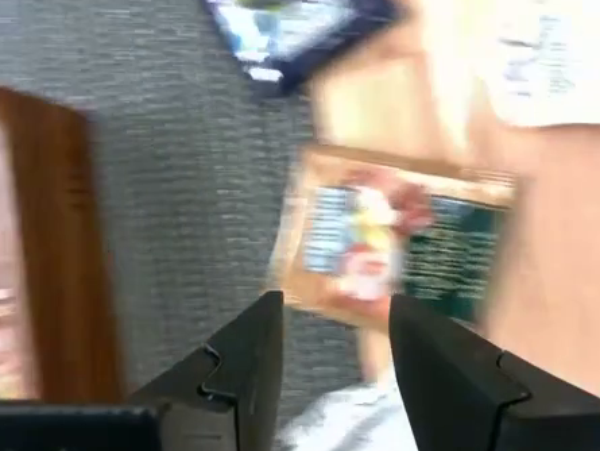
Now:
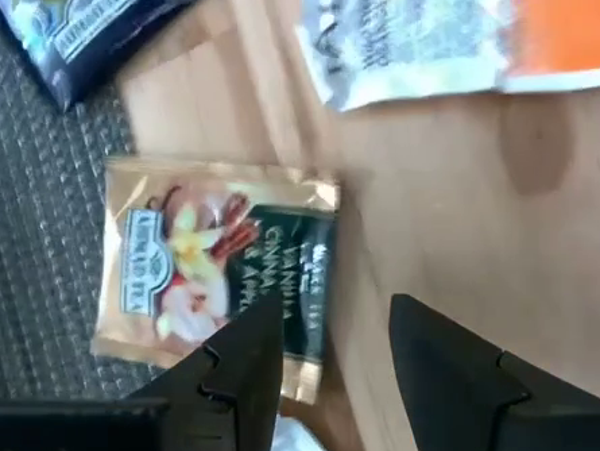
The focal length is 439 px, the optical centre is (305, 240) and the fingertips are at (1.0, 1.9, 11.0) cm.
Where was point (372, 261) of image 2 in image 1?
[531, 249]
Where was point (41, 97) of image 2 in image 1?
[243, 87]
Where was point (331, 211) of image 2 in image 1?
[501, 205]
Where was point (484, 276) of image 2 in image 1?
out of view
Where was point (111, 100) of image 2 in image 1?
[310, 96]
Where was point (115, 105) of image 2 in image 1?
[313, 101]
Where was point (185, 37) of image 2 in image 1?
[381, 51]
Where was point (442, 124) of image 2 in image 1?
out of view
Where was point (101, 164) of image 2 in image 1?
[297, 147]
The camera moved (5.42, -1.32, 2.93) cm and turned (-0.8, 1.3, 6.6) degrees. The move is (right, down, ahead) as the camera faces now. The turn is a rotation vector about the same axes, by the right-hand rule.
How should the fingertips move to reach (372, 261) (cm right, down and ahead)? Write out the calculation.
Match in image 1: (531, 249)
Lens distortion: small
Corrected for the turn = (531, 249) rotated by (0.8, -1.3, -6.6) degrees = (518, 218)
Parallax in x = 518 − 372 = 146 px
Pixels from centre = 518 − 305 = 213 px
Depth = (focal length × move right − pixels from centre × move ahead) ÷ parallax = (439 × 5.42 − 213 × 2.93) ÷ 146 = (2379.38 − 624.09) ÷ 146 = 1755.29 ÷ 146 = 12.0 cm
Right of the camera = (x − centre x) × depth ÷ focal length = (372 − 305) × 12.0 ÷ 439 = 1.8 cm
Down from the camera = (y − centre y) × depth ÷ focal length = (261 − 240) × 12.0 ÷ 439 = 0.6 cm
Offset = (right, down, depth) − fingertips = (1.8, 0.6, 12.0) − (1.0, 1.9, 11.0) = (0.8, -1.3, 1.0) cm
Would the fingertips close on that exact spot? no
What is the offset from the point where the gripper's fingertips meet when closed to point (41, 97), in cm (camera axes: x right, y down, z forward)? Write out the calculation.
Match in image 1: (243, 87)
Lens distortion: small
Corrected for the turn = (243, 87) rotated by (0.8, -1.3, -6.6) degrees = (215, 88)
Parallax in x = 215 − 41 = 174 px
Pixels from centre = 215 − 305 = -90 px
Depth = (focal length × move right − pixels from centre × move ahead) ÷ parallax = (439 × 5.42 − (-90) × 2.93) ÷ 174 = (2379.38 − (-263.7)) ÷ 174 = 2643.08 ÷ 174 = 15.2 cm
Right of the camera ≈ -9.3 cm
Down from the camera ≈ -5.0 cm
Offset = (right, down, depth) − fingertips = (-9.3, -5.0, 15.2) − (1.0, 1.9, 11.0) = (-10.3, -6.9, 4.2) cm
Would the fingertips close on that exact spot? no
